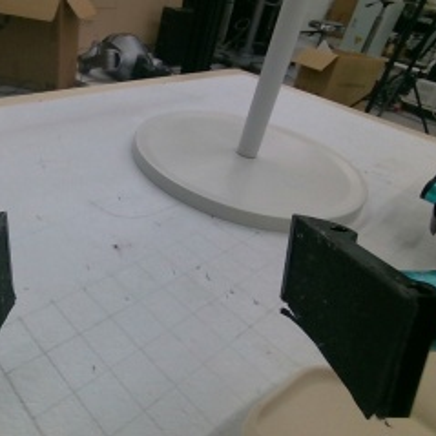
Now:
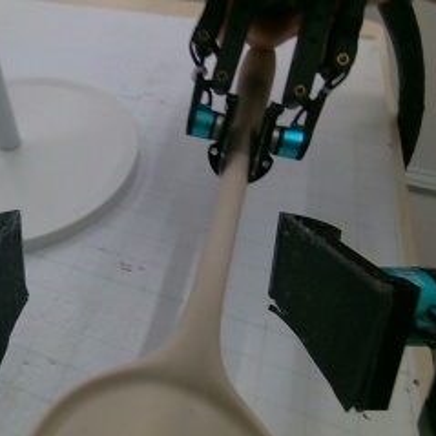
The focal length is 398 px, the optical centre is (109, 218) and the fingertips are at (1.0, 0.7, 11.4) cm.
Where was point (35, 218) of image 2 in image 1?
[259, 204]
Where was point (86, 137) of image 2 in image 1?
[316, 174]
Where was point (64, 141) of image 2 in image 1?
[295, 169]
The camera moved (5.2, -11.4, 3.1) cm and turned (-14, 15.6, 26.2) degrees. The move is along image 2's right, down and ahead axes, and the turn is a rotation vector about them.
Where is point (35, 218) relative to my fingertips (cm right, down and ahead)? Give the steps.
Same point in image 1: (259, 204)
Lens distortion: small
Without the rotation = (259, 204) rotated by (14, -15.6, -26.2) degrees = (109, 69)
Parallax in y = 69 − 218 = -149 px
Pixels from centre = 69 − 218 = -149 px
Depth = (focal length × move down − pixels from centre × move ahead) / parallax = (398 × (-11.4) − (-149) × 3.1) / (-149) = (-4537.2 − (-461.9)) / (-149) = -4075.3 / (-149) = 27.4 cm
Right of the camera = (x − centre x) × depth / focal length = (35 − 109) × 27.4 / 398 = -5.1 cm
Down from the camera = (y − centre y) × depth / focal length = (218 − 218) × 27.4 / 398 = 0.0 cm
Offset = (right, down, depth) − fingertips = (-5.1, 0.0, 27.4) − (1.0, 0.7, 11.4) = (-6.1, -0.7, 16.0) cm
Would the fingertips close on that exact spot? no
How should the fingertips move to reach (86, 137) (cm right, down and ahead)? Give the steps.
Same point in image 1: (316, 174)
Lens distortion: small
Without the rotation = (316, 174) rotated by (14, -15.6, -26.2) degrees = (146, 18)
Parallax in y = 18 − 137 = -119 px
Pixels from centre = 18 − 218 = -200 px
Depth = (focal length × move down − pixels from centre × move ahead) / parallax = (398 × (-11.4) − (-200) × 3.1) / (-119) = (-4537.2 − (-620)) / (-119) = -3917.2 / (-119) = 32.9 cm
Right of the camera = (x − centre x) × depth / focal length = (86 − 109) × 32.9 / 398 = -1.9 cm
Down from the camera = (y − centre y) × depth / focal length = (137 − 218) × 32.9 / 398 = -6.7 cm
Offset = (right, down, depth) − fingertips = (-1.9, -6.7, 32.9) − (1.0, 0.7, 11.4) = (-2.9, -7.4, 21.5) cm
Would the fingertips close on that exact spot? no
